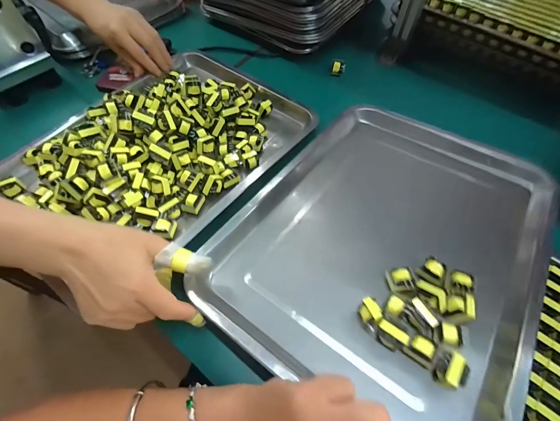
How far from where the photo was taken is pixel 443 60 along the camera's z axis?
1.899 feet

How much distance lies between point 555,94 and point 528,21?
0.141 m

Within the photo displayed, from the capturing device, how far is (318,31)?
49.2 cm

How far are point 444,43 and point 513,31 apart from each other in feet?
0.360

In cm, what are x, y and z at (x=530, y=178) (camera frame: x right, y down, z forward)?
(31.4, -4.0, 35.0)

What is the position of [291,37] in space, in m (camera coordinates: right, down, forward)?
(0.021, -0.309, 0.501)

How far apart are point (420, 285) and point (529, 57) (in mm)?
507

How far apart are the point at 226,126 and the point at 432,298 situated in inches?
13.27

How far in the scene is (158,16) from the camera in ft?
1.928

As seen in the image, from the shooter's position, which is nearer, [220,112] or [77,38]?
[220,112]

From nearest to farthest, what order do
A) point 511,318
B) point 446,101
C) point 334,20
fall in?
1. point 511,318
2. point 334,20
3. point 446,101

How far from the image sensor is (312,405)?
17.7 centimetres

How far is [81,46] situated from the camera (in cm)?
52.2

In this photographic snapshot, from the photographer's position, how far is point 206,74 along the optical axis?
0.525 meters

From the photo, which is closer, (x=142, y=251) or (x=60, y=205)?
(x=142, y=251)

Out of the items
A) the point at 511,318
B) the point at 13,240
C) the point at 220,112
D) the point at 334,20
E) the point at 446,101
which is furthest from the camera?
the point at 446,101

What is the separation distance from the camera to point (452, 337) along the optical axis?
23.5 centimetres

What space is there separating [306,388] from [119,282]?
15.8cm

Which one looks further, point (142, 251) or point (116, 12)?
point (116, 12)

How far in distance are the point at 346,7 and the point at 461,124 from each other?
296mm

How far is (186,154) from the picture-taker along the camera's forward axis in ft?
1.151

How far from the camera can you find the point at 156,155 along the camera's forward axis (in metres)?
0.337

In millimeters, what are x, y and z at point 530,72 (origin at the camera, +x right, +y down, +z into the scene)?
(454, -250, 506)
